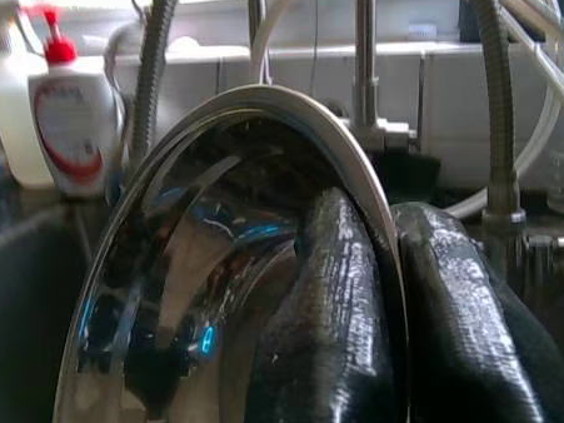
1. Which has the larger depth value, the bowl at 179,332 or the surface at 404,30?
the surface at 404,30
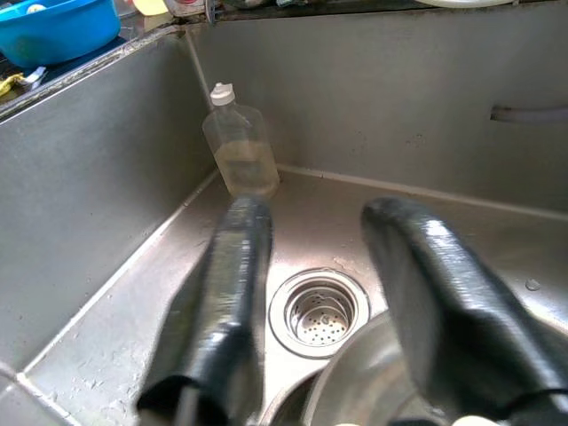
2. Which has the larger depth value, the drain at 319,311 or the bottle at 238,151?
the bottle
